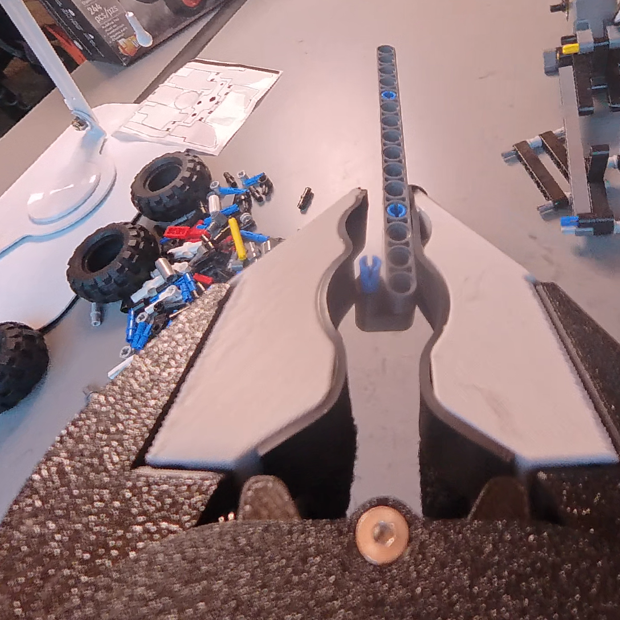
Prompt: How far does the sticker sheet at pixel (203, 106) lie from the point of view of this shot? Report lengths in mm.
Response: 404 millimeters.

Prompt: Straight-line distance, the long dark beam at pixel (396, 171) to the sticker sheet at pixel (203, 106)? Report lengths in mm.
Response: 328 millimeters.

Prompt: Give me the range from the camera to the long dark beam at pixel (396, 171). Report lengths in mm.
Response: 131 millimeters.

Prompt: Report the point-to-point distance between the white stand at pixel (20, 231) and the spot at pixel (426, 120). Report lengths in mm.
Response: 328 millimeters.

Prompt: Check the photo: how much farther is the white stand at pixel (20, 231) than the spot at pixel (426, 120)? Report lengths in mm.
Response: 108 millimeters.

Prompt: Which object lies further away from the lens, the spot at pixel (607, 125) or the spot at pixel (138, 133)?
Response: The spot at pixel (138, 133).

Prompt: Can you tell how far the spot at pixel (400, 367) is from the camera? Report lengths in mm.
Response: 226 millimeters.

